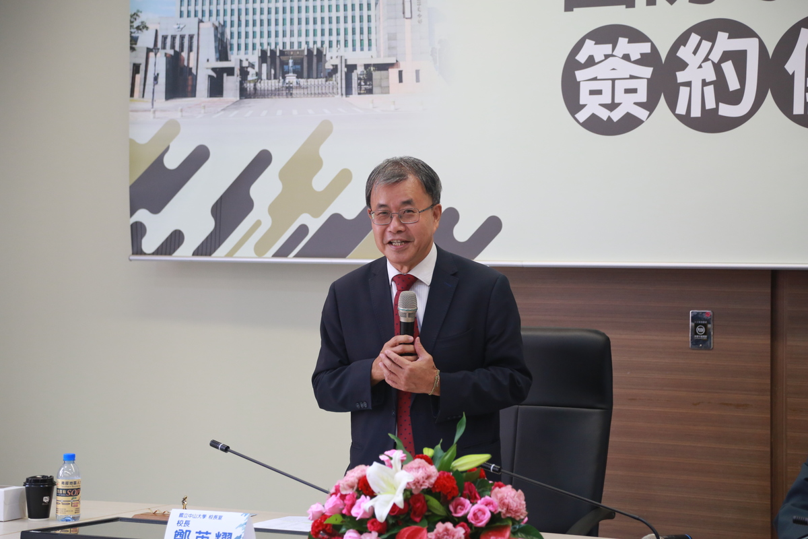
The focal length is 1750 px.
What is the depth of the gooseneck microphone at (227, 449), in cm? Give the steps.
Opposite edges: (209, 442), (328, 491)
Actual size across the line of sight ≈ 32.6 cm
Size in the image = √((328 - 209)² + (491 - 442)²) = 129 px
Distance = focal length · actual size / size in the image = 1750 · 32.6 / 129 = 442.2 cm
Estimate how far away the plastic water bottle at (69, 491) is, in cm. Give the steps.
Opposite edges: (68, 453), (68, 521)
Actual size across the line of sight ≈ 18.6 cm
Size in the image = 521 - 453 = 68 px
Distance = focal length · actual size / size in the image = 1750 · 18.6 / 68 = 478.7 cm
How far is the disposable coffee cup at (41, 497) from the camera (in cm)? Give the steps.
Opposite edges: (40, 475), (40, 519)
Actual size across the line of sight ≈ 12.0 cm
Size in the image = 519 - 475 = 44 px
Distance = focal length · actual size / size in the image = 1750 · 12.0 / 44 = 477.3 cm
